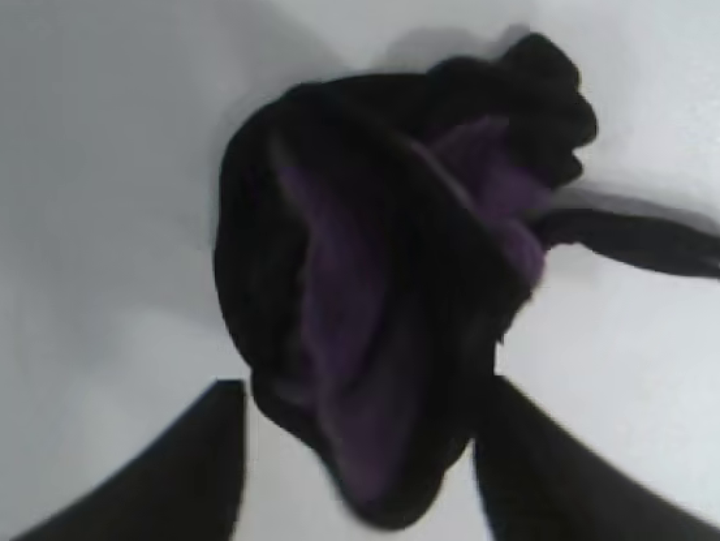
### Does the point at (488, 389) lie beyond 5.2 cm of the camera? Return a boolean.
True

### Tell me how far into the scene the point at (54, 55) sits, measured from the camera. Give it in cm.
Approx. 16.4 cm

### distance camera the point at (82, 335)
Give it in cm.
Approx. 19.7 cm

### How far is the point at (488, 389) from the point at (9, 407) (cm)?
Approx. 16.6 cm

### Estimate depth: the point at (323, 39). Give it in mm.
Approx. 154 mm

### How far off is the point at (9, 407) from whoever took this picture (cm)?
Approx. 21.2 cm

